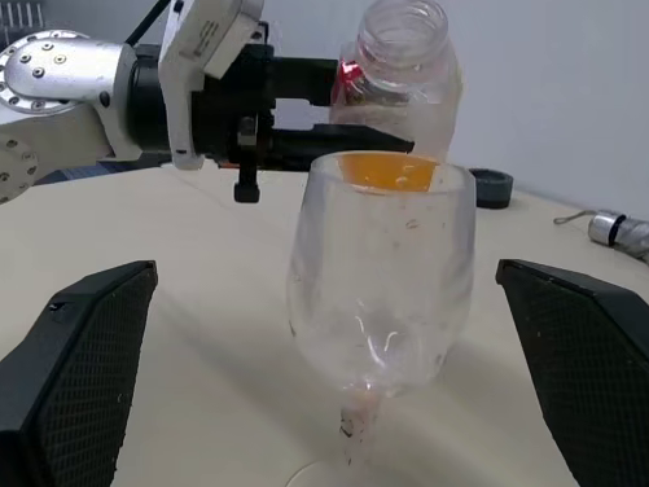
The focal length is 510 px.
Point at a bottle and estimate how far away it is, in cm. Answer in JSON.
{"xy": [399, 86], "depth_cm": 23.9}
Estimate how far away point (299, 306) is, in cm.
20.2
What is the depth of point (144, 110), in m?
0.258
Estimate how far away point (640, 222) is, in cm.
53.3
